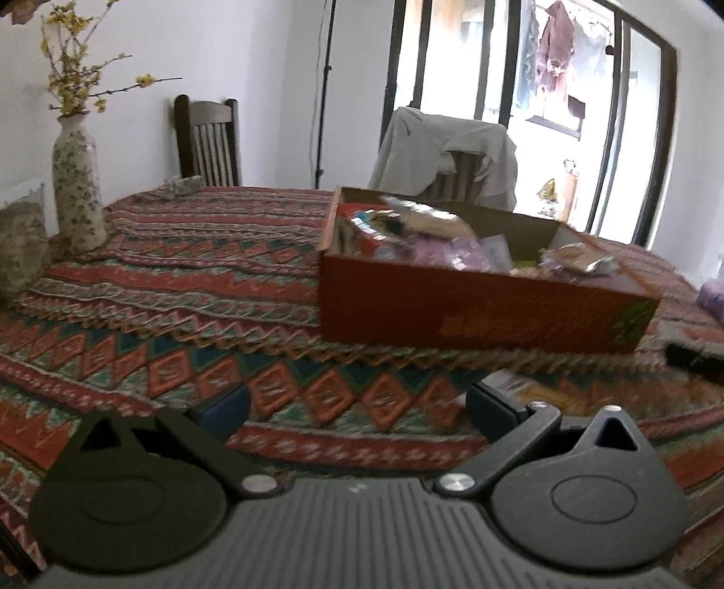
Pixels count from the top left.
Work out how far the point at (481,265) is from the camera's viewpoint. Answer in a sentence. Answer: The point at (481,265) sits 0.26 m from the camera.
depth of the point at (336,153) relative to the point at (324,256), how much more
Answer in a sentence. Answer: The difference in camera distance, the point at (336,153) minus the point at (324,256), is 1.55 m.
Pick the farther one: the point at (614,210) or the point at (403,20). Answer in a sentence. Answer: Comparing the point at (614,210) with the point at (403,20), the object at greater depth is the point at (614,210).
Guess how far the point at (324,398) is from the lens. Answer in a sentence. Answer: The distance between the lens and the point at (324,398) is 0.20 m.
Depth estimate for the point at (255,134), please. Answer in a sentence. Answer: By my estimate, the point at (255,134) is 1.35 m from the camera.
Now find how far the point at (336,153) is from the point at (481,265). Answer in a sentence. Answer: Measured in 3D, the distance from the point at (481,265) to the point at (336,153) is 1.72 m.
